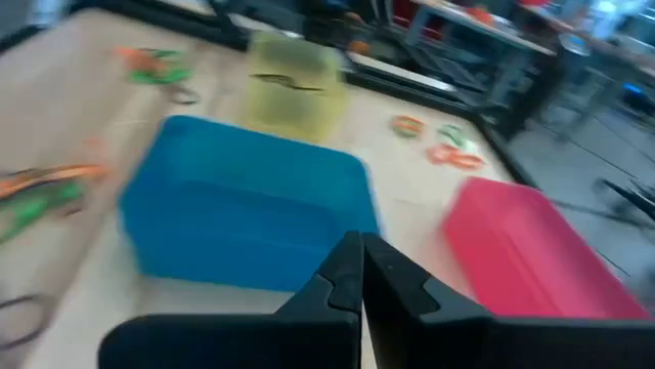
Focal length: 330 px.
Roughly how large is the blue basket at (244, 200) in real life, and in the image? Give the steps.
True span ≈ 18.6 cm
Edges: (125, 190), (376, 221)
Apparent span = √((376 − 125)² + (221 − 190)²) = 253 px
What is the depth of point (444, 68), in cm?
230.8
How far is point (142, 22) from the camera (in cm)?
53.7
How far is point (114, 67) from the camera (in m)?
0.42
